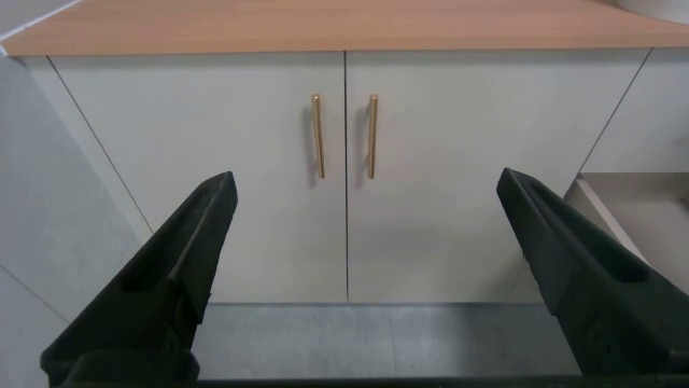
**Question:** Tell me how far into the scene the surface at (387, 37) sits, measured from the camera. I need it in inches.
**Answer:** 17.3 in

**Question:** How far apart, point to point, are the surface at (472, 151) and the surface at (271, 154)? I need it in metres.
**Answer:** 0.332 m

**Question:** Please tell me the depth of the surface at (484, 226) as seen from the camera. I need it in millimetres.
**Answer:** 713 mm

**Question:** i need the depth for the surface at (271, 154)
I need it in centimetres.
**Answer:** 58.8 cm

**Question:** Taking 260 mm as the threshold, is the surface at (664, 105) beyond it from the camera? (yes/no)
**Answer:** Yes

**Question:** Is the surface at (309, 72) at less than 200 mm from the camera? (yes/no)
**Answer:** No

